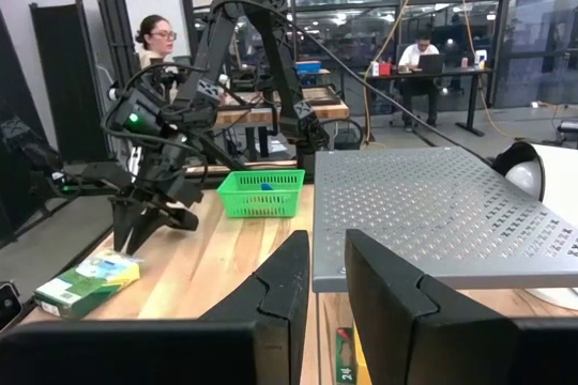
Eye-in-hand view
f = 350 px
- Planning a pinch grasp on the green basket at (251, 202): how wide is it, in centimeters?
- ~14 cm
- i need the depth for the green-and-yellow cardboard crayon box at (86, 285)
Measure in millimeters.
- ~427 mm
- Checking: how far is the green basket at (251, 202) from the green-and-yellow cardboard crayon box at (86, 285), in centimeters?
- ~28 cm
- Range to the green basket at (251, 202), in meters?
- ~0.62 m
